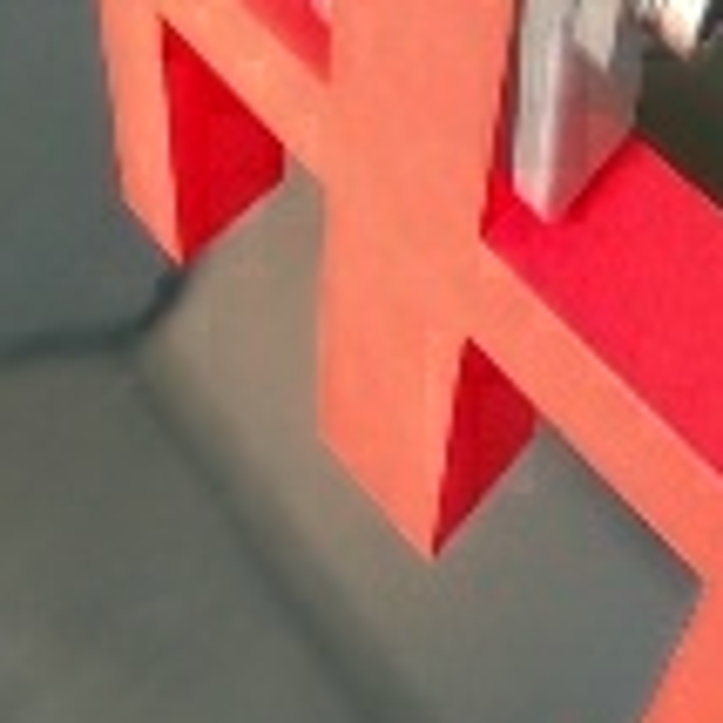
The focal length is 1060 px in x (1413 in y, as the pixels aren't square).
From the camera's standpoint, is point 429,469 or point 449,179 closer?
point 449,179

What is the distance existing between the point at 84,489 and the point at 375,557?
0.498 feet

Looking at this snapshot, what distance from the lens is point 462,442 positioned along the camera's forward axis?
7.06 inches

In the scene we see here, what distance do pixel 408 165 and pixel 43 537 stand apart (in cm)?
41.8

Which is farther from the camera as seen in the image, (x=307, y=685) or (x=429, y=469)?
(x=307, y=685)

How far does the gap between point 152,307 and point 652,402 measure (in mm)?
449

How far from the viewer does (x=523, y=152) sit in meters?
0.13

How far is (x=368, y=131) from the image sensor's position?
15.3 cm

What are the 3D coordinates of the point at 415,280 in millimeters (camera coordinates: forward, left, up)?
(162, -8, 10)

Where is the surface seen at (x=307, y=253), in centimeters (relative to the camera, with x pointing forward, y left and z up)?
(50.7, 2.5, 3.9)

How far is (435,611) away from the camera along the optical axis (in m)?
0.48

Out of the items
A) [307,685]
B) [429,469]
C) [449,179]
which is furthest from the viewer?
[307,685]

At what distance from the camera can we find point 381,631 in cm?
49.3

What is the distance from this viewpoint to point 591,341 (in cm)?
13.7

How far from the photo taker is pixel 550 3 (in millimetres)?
114

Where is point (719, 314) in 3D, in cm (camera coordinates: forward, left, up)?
(13.6, -4.7, 0.5)

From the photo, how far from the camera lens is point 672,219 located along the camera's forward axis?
142 millimetres

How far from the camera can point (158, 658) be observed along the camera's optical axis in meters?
0.50

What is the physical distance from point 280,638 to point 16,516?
139mm

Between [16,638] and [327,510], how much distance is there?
0.15 m

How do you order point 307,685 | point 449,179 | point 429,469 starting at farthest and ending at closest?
point 307,685, point 429,469, point 449,179

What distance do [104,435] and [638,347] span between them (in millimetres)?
446
